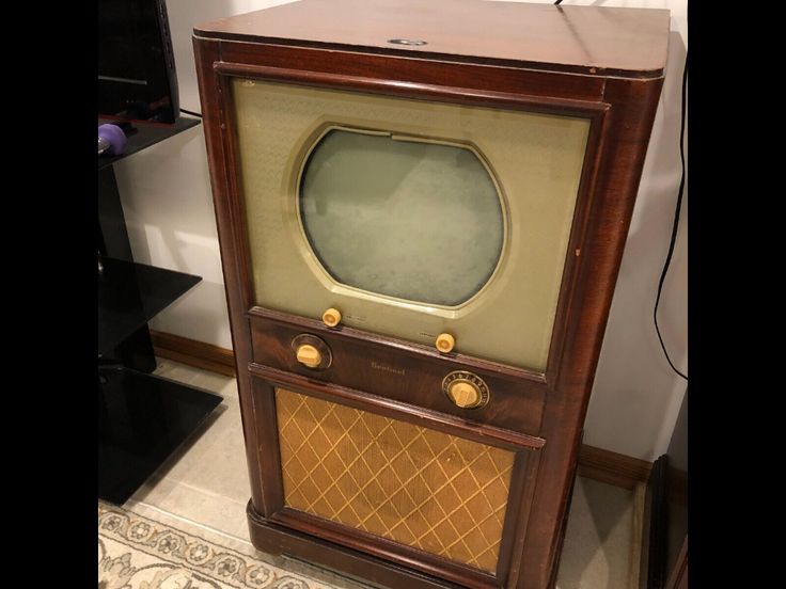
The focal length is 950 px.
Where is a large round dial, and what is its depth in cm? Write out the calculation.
Pixel: (466, 389)
Endpoints: (442, 380), (488, 399)
Size in pixels = √((488 - 442)² + (399 - 380)²) = 50 px
True size ≈ 7.8 cm
Depth = focal length × true size / size in pixels = 950 × 7.8 / 50 = 148.2 cm
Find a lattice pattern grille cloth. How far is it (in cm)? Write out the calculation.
Pixel: (393, 478)
Endpoints: (280, 433), (504, 519)
Size in pixels = √((504 - 280)² + (519 - 433)²) = 240 px
True size ≈ 42.1 cm
Depth = focal length × true size / size in pixels = 950 × 42.1 / 240 = 166.6 cm
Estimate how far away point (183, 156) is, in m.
2.144
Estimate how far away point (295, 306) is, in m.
1.543
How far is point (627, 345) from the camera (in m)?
1.962
